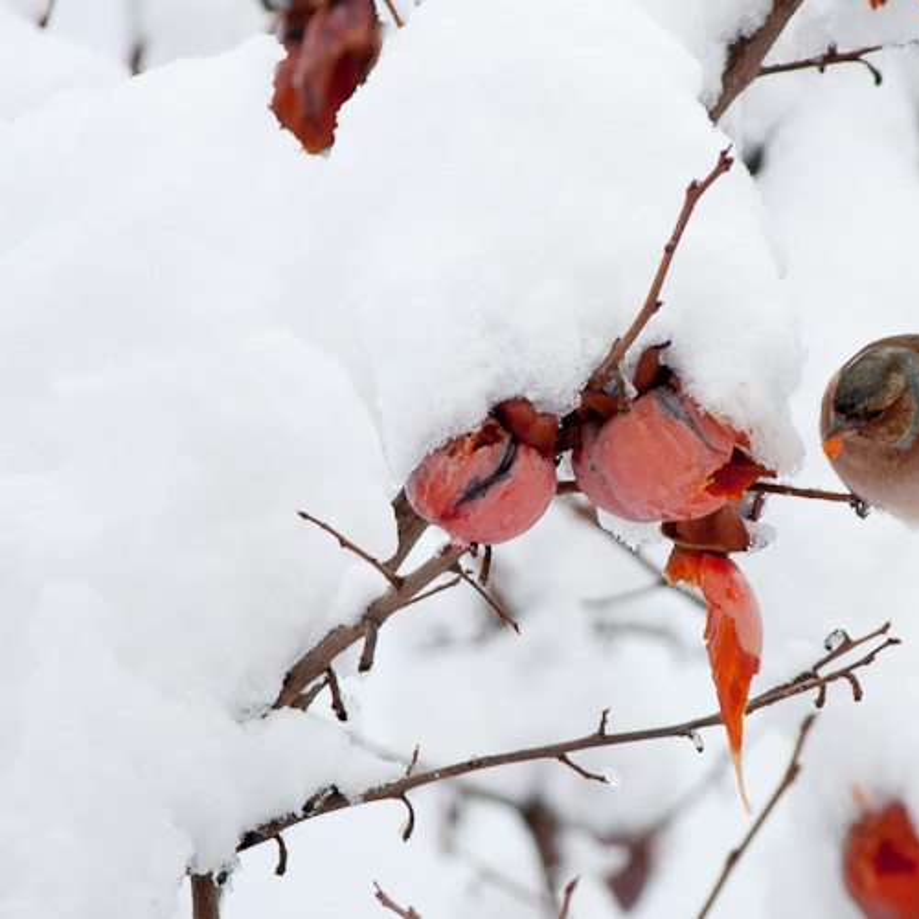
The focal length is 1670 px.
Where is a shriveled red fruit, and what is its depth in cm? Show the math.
Location: (726, 636)
Opposite edges: (710, 555), (750, 809)
Span in pixels = √((750 - 710)² + (809 - 555)²) = 257 px
Physical span ≈ 9.6 cm
Depth = focal length × physical span / span in pixels = 1670 × 9.6 / 257 = 62.4 cm
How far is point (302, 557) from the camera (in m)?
0.643
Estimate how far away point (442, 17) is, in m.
0.623
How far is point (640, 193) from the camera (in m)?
0.584
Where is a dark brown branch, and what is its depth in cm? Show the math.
Location: (576, 745)
Opposite edges: (239, 844), (896, 640)
Span in pixels = √((896 - 239)² + (844 - 640)²) = 688 px
Physical span ≈ 26.7 cm
Depth = focal length × physical span / span in pixels = 1670 × 26.7 / 688 = 64.8 cm
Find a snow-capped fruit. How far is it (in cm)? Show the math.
Location: (660, 460)
Opposite edges: (574, 456), (763, 467)
Span in pixels = √((763 - 574)² + (467 - 456)²) = 189 px
Physical span ≈ 6.5 cm
Depth = focal length × physical span / span in pixels = 1670 × 6.5 / 189 = 57.4 cm
